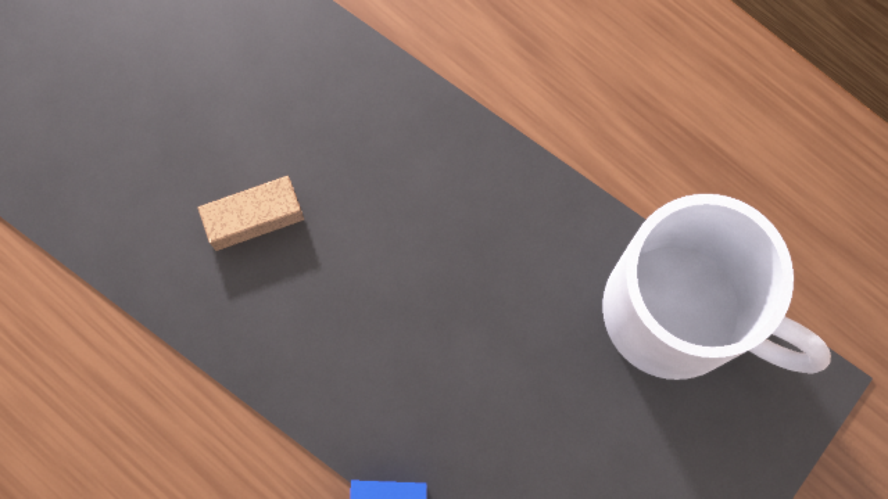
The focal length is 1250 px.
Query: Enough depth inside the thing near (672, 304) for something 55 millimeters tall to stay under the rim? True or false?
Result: true
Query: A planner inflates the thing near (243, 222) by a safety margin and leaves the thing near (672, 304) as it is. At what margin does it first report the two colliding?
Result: approx. 166 millimeters
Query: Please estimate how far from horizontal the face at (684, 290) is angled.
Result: approx. 0 degrees
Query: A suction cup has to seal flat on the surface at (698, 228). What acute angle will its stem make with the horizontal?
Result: approx. 0 degrees
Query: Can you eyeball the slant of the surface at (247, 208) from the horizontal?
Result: approx. 0 degrees
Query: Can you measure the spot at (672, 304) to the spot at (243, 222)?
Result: approx. 230 millimeters
